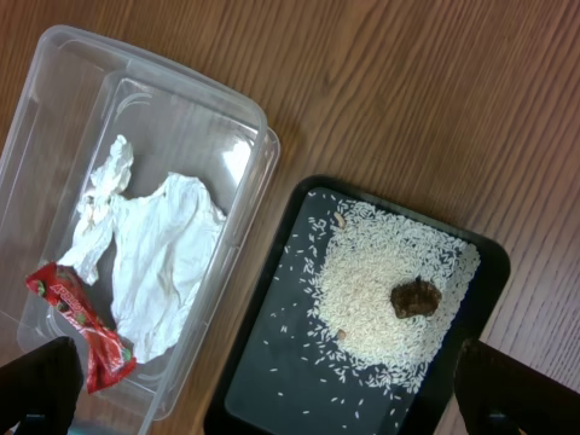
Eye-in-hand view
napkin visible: Yes.
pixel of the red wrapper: (76, 320)
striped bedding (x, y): Not in the image.
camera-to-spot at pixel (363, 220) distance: 15 inches.
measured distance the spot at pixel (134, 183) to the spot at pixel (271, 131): 6 inches.
